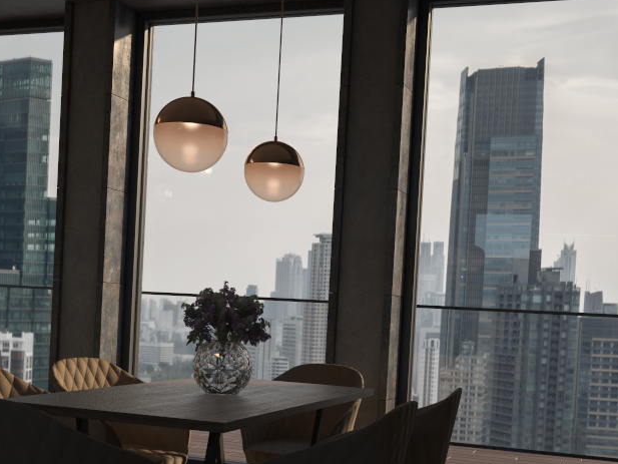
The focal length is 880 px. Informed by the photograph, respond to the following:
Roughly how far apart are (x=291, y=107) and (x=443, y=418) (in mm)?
3080

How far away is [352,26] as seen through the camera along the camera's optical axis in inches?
208

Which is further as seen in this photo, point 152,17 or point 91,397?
point 152,17

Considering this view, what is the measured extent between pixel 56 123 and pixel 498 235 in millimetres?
3153

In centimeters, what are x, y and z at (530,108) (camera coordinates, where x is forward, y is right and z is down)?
(516, 127, -70)

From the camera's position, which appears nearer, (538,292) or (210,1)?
(538,292)

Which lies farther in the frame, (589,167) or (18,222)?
(18,222)

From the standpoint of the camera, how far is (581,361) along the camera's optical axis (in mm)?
4903

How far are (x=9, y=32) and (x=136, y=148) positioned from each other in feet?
4.53

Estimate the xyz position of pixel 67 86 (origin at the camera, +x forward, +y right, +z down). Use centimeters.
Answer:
(592, -156, -93)

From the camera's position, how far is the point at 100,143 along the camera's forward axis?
5.83 m

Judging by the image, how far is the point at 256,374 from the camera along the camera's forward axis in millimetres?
5577

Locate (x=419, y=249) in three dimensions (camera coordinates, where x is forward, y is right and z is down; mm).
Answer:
(5298, 659, 104)

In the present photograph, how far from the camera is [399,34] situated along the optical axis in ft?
17.0

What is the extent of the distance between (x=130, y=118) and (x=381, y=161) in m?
1.84

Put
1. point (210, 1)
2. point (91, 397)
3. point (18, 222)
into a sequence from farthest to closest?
point (18, 222) → point (210, 1) → point (91, 397)

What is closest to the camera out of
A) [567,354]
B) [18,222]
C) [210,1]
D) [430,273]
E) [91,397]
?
[91,397]

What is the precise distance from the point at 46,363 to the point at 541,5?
3951mm

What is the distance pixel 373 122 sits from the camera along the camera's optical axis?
17.0ft

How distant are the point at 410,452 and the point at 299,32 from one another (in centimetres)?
341

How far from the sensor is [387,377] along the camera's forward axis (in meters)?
4.97

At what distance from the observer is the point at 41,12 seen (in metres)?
6.24

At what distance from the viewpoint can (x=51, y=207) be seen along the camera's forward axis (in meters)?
6.24
